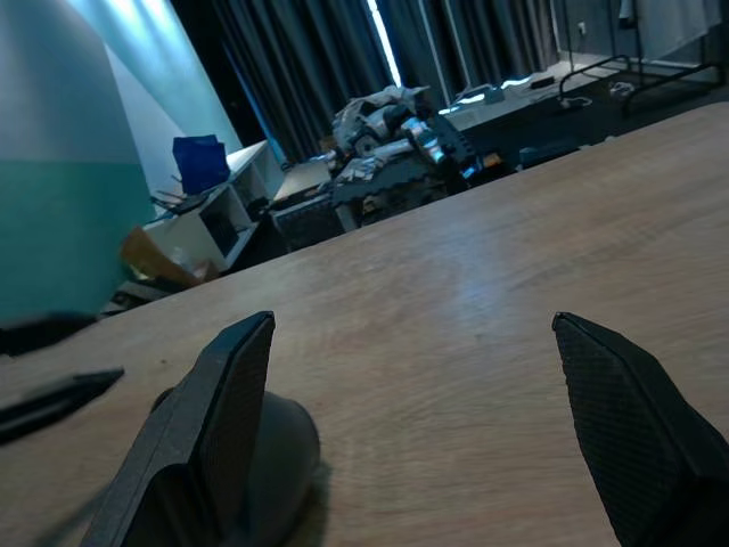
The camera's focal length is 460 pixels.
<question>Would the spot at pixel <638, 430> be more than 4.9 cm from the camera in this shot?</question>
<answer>Yes.</answer>
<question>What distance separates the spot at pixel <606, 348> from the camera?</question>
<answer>It's roughly 8.6 cm from the lens.</answer>
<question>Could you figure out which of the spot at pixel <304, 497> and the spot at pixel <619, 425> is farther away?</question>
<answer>The spot at pixel <304, 497>, by depth.</answer>
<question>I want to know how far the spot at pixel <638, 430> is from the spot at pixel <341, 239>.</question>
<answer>About 43.6 cm apart.</answer>
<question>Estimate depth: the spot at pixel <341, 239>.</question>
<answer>It's roughly 50.1 cm from the lens.</answer>
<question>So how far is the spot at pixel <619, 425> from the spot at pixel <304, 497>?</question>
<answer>That's roughly 18.3 cm.</answer>
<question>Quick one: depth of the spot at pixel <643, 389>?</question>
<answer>About 7.5 cm.</answer>
